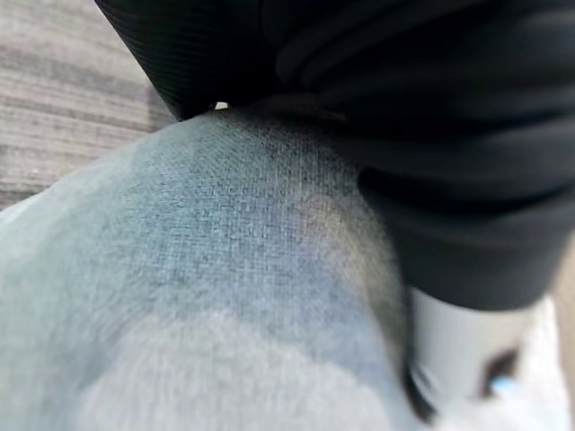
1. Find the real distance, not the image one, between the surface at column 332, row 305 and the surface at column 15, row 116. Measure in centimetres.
Roughly 47.4 cm.
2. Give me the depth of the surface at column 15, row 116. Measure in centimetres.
Estimated at 34.4 cm.
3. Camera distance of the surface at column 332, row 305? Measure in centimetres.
Maybe 7.1 cm.
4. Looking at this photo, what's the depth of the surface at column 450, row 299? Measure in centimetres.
It's 6.7 cm away.
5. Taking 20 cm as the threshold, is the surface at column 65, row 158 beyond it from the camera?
Yes.
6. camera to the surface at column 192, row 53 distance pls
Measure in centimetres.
The surface at column 192, row 53 sits about 8.1 cm away.
